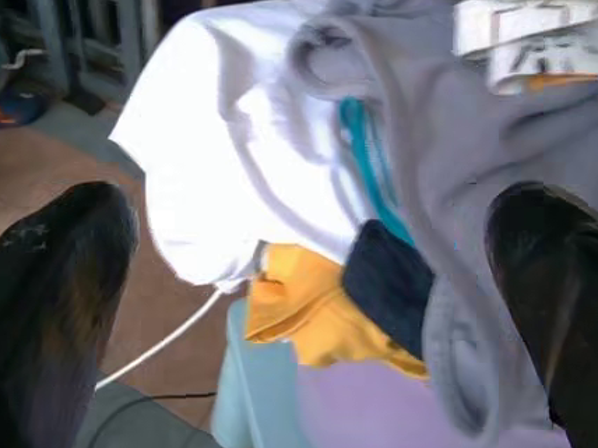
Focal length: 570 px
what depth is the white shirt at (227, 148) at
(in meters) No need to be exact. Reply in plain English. The distance from the camera to the white shirt at (227, 148) is 0.32 meters.
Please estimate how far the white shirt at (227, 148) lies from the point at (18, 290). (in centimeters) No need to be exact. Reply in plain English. The 3D distance between the white shirt at (227, 148) and the point at (18, 290) comes to 26 centimeters.
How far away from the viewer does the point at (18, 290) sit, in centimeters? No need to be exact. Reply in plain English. Relative to the camera, the point at (18, 290) sits at a depth of 6 centimeters.
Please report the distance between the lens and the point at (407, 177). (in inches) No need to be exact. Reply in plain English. The point at (407, 177) is at a depth of 9 inches.
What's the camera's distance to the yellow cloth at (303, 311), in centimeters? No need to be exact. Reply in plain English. Measured from the camera, the yellow cloth at (303, 311) is 29 centimeters away.
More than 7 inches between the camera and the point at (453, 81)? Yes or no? Yes
